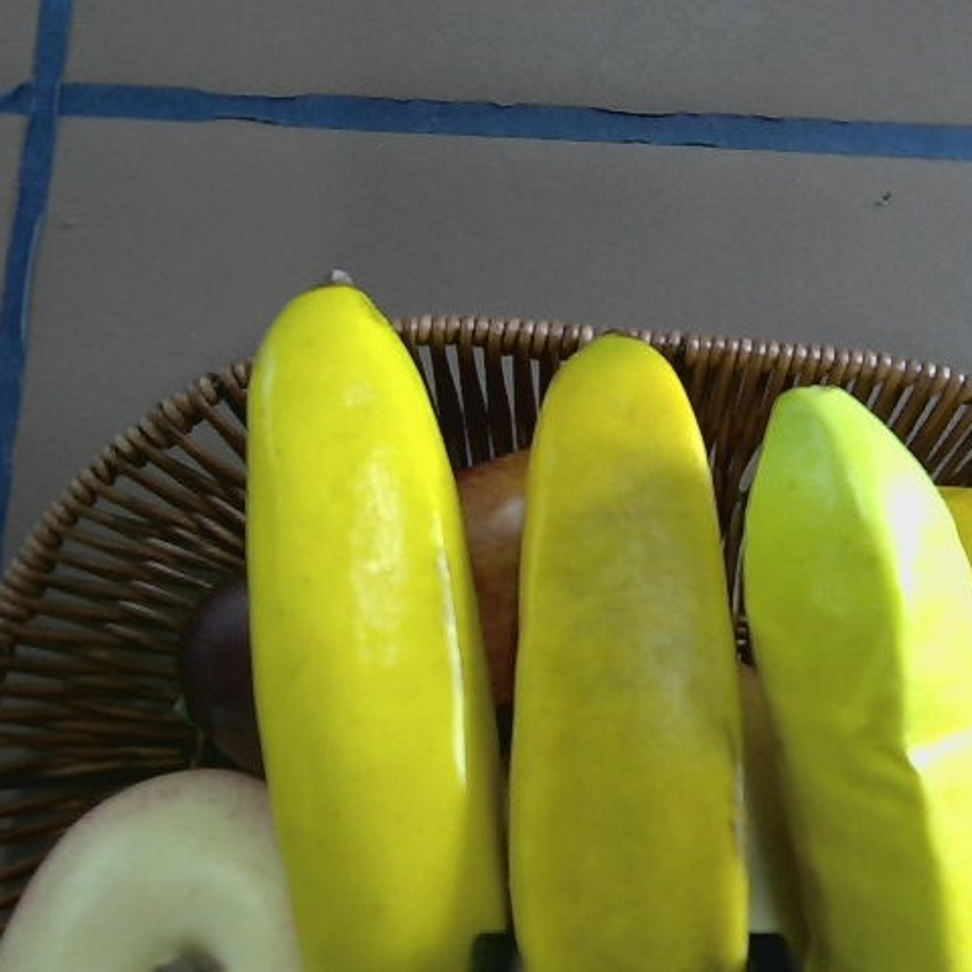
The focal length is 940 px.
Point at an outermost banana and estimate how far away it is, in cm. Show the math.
Location: (371, 689)
Edges: (254, 648), (477, 616)
Span in pixels = sqrt((477 - 254)^2 + (648 - 616)^2) = 225 px
True span: about 3.8 cm
Distance from the camera = focal length * true span / span in pixels = 940 * 3.8 / 225 = 15.9 cm
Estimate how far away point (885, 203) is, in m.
0.262
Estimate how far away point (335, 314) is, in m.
0.182
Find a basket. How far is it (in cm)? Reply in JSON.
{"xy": [61, 717], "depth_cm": 22.9}
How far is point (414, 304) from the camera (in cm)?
26.5
